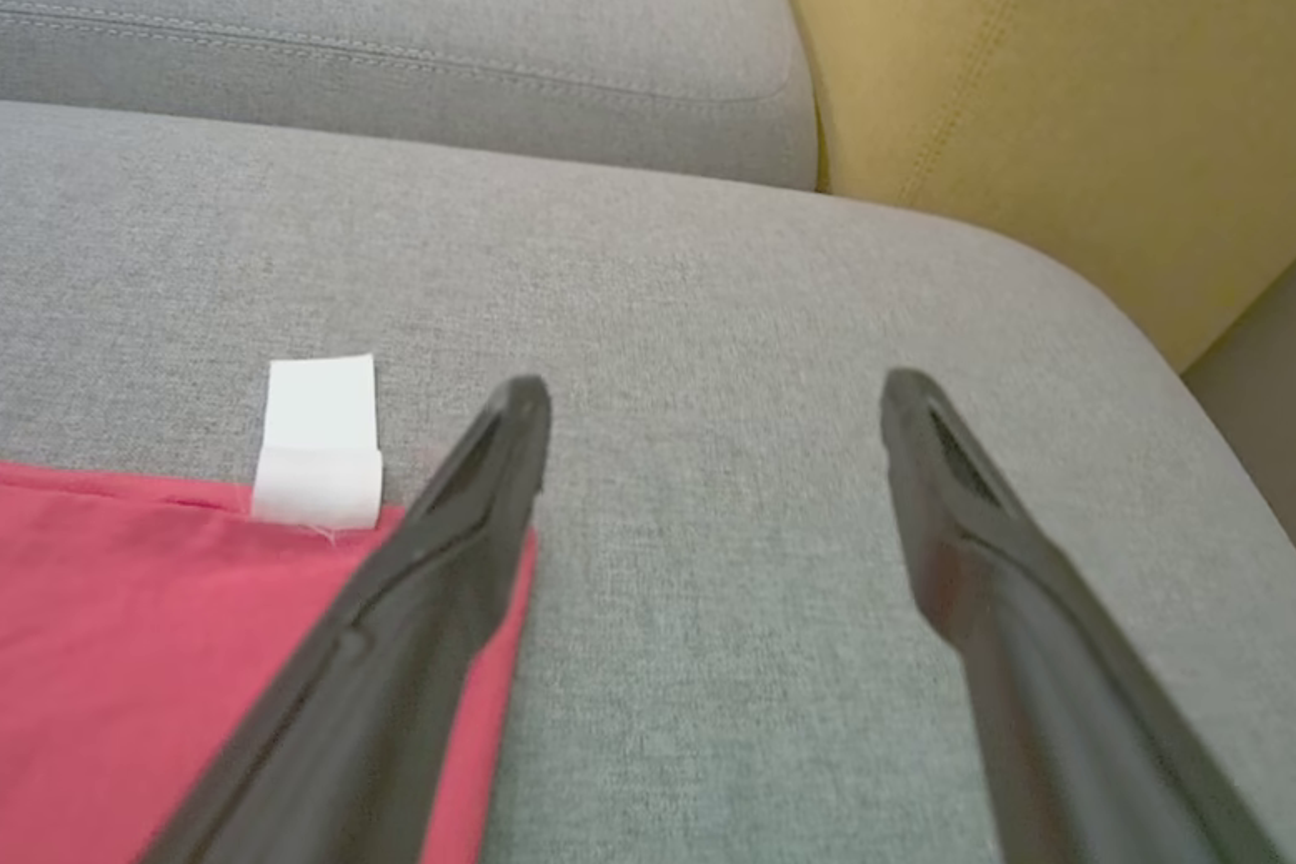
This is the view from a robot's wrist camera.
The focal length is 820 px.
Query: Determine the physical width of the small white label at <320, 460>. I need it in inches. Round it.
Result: 1 in
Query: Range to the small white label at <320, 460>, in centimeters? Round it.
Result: 19 cm
